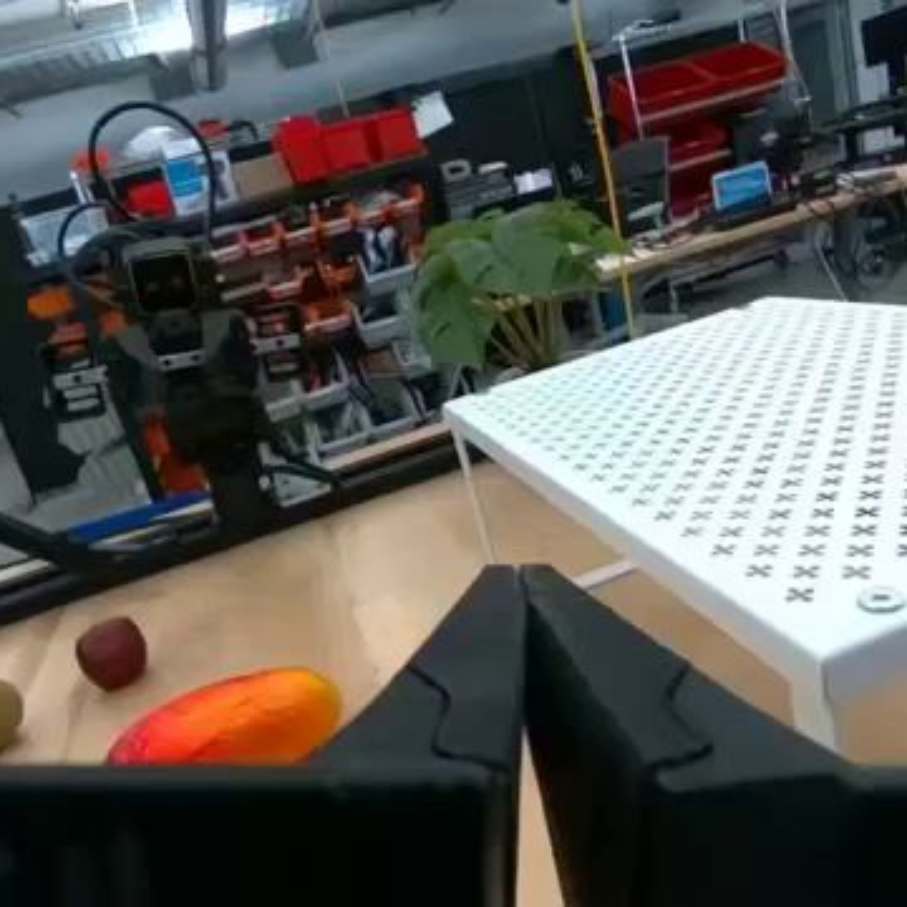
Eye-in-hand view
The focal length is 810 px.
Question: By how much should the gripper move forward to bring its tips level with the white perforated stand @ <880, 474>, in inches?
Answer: 4.9 inches.

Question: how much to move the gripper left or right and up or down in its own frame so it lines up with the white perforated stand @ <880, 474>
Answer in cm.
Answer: 12.0 centimetres to the right, then 3.2 centimetres down.

